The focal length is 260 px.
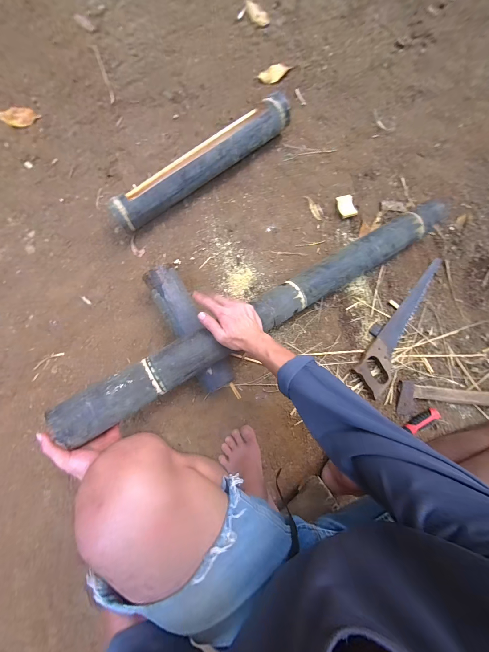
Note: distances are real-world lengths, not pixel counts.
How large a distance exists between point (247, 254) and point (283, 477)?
23.56 inches

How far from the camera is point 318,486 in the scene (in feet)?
1.948

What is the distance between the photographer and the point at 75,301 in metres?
0.643

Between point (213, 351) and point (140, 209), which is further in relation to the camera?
point (140, 209)

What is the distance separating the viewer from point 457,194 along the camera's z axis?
0.744 metres

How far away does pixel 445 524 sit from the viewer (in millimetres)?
217

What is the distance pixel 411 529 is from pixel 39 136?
104.2cm

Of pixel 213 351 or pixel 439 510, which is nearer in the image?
pixel 439 510

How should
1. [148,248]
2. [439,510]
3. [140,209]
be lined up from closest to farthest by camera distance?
[439,510] → [140,209] → [148,248]

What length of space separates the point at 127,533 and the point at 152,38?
1.059 meters

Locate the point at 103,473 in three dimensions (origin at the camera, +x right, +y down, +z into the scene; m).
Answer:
(-0.136, 0.142, 0.247)

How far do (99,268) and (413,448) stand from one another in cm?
72.7

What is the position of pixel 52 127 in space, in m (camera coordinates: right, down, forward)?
(-0.491, -0.508, 0.655)

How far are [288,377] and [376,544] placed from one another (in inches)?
9.22

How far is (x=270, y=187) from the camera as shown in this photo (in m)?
0.694

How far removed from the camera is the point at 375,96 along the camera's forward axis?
0.727m

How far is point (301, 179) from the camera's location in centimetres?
70.1

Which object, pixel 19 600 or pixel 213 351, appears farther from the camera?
pixel 19 600

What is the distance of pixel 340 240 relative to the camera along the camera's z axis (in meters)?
0.709

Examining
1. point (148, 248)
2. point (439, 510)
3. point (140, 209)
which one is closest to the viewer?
point (439, 510)

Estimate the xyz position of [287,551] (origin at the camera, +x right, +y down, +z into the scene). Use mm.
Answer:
(65, 342, 388)

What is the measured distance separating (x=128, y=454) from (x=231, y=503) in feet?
0.478

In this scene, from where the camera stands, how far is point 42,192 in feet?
2.109
